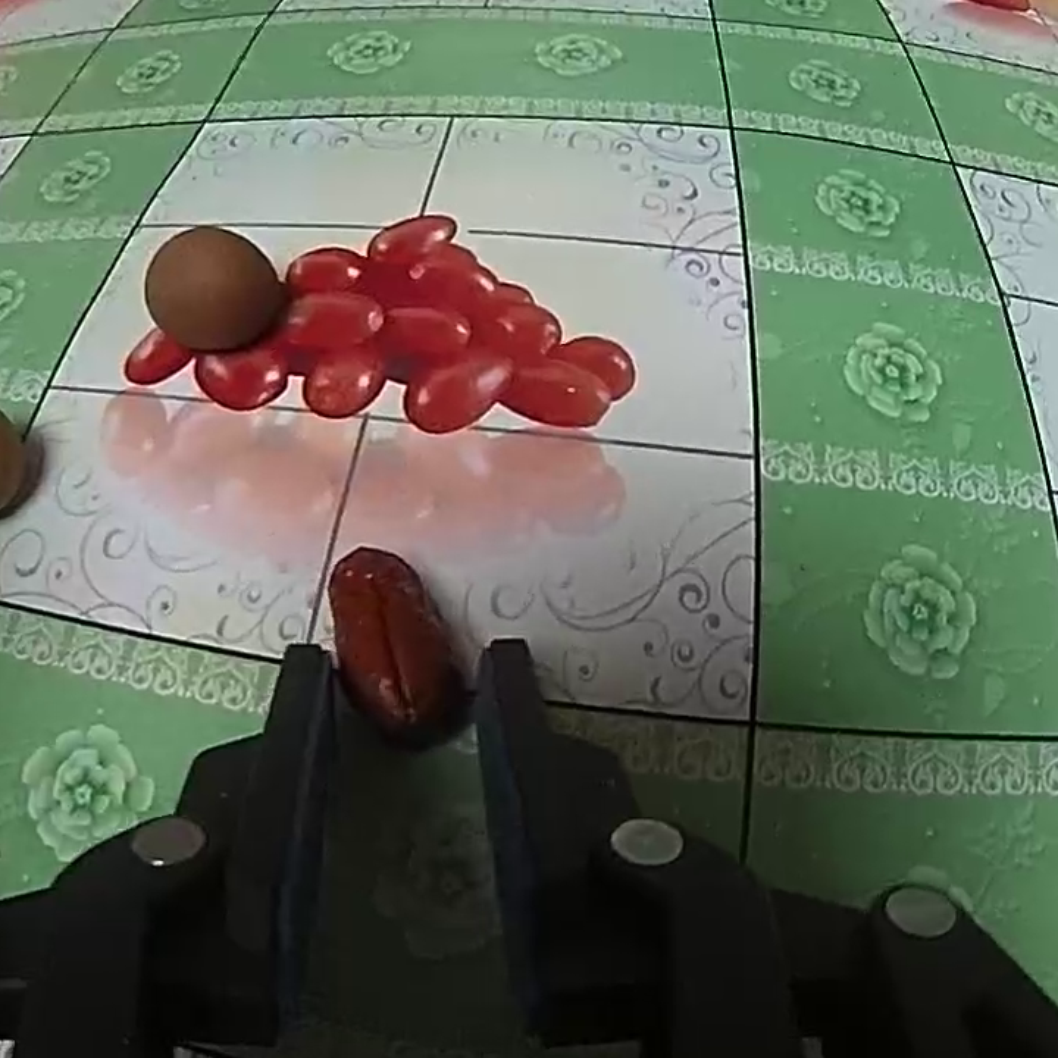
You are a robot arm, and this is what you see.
Which way would a fan aimed from the dark red date at the brown fruit @ x=212, y=290 push the air, left or right as seen by the camera?
Left.
If you cropped rows off the bottom of the photo one at a time, which of the brown fruit @ x=212, y=290 or the dark red date would disappear first?
The dark red date.
Suppose an object were set at the exact midpoint of the brown fruit @ x=212, y=290 and the dark red date. Would it show up left of the brown fruit @ x=212, y=290 in the image?
No.
